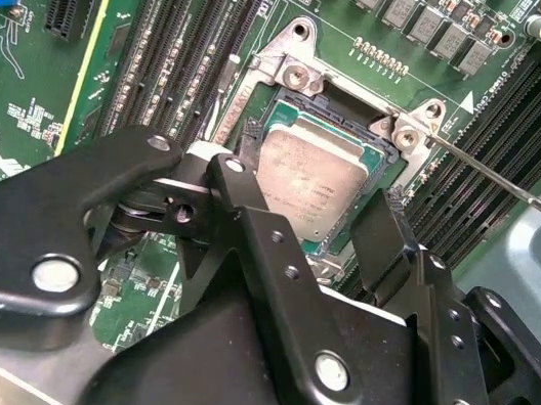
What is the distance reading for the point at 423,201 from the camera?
164 mm

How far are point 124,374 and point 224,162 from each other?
66 millimetres

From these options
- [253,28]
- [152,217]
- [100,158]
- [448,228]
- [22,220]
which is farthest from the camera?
[448,228]

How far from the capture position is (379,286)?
0.127 meters

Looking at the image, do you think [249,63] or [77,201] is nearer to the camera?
[77,201]

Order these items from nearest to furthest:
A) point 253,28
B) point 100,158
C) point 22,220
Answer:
point 22,220
point 100,158
point 253,28

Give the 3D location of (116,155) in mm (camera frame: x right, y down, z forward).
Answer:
(-35, -11, 94)

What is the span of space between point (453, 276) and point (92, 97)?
0.165 metres

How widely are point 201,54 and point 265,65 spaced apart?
2.2 cm

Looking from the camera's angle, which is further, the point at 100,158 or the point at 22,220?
the point at 100,158

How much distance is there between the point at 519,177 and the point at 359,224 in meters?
0.069

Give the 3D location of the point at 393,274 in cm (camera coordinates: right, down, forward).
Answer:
(3.8, 2.2, 12.4)

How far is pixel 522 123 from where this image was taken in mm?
143

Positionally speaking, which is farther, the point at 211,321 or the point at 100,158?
the point at 100,158

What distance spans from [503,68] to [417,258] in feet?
0.250

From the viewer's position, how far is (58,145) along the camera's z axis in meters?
0.119

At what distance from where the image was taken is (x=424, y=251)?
122mm

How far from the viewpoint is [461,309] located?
0.099 metres

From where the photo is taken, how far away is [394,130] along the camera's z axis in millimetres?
144

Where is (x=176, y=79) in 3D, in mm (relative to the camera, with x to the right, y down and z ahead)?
(-32, -42, 139)

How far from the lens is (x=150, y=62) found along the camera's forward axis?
0.136 meters

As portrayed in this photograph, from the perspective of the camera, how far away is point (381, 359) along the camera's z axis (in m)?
0.080
